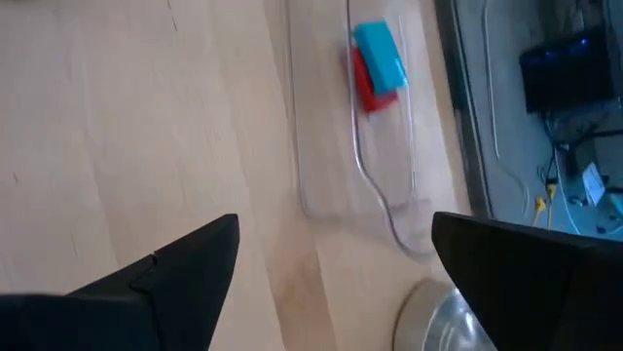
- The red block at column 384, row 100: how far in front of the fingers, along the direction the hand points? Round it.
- Something like 21 cm.
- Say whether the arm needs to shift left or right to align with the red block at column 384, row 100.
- I'm going with right.
